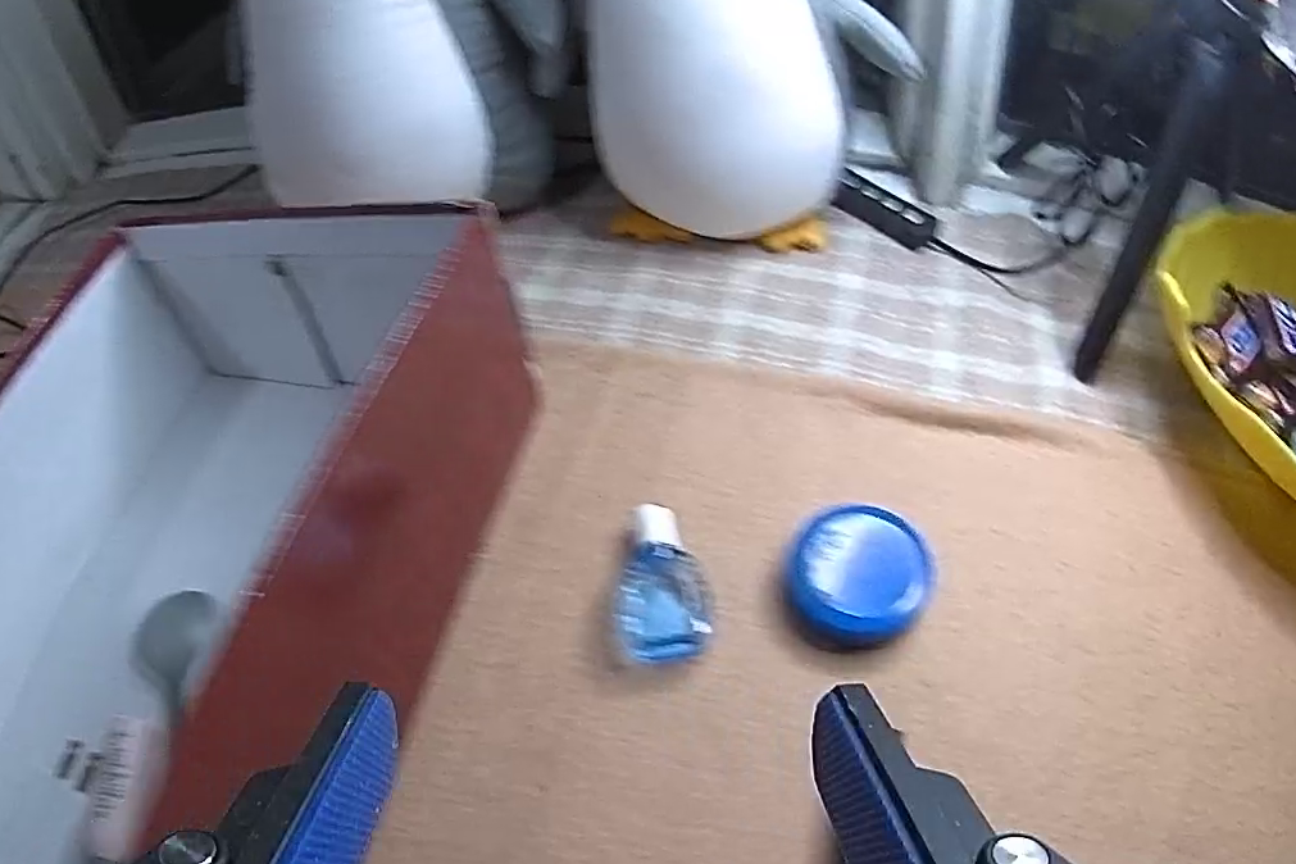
By my estimate, the small blue bottle is 259 mm from the camera.
Width-wise, the small blue bottle comes in at 29 mm.
The distance from the blue round lid located at (856, 574) to the small blue bottle located at (664, 598) is 65 mm.
